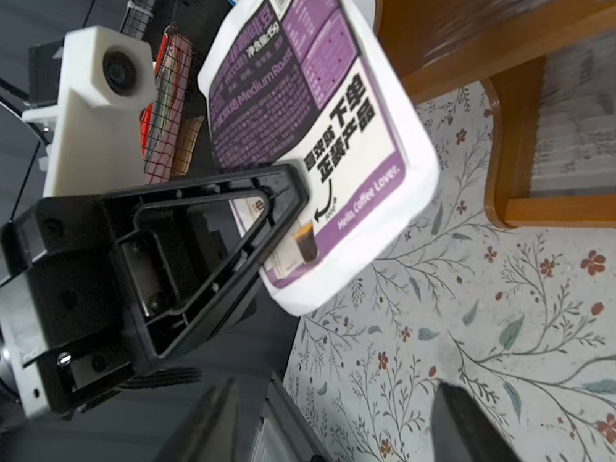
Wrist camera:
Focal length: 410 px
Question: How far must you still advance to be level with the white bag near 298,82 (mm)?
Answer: 79 millimeters along the approach axis.

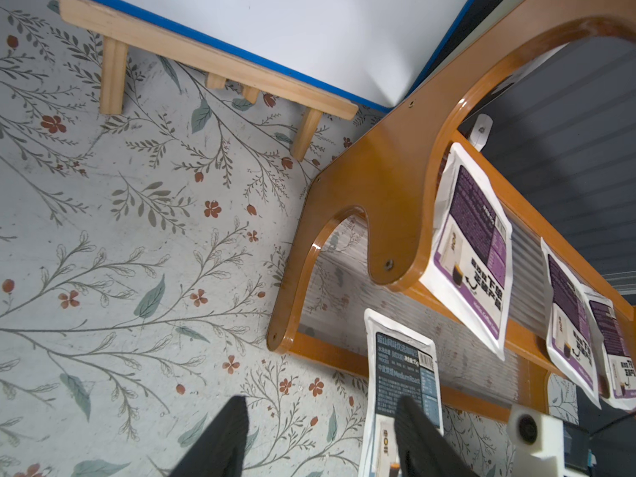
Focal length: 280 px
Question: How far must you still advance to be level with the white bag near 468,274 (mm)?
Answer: 96 millimeters along the approach axis.

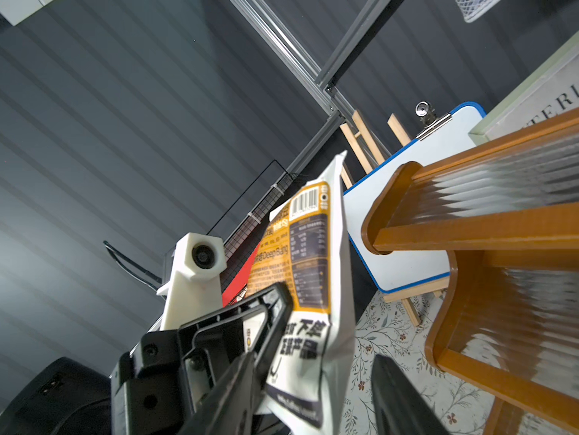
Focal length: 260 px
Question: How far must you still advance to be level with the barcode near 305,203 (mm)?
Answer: 39 millimeters along the approach axis.

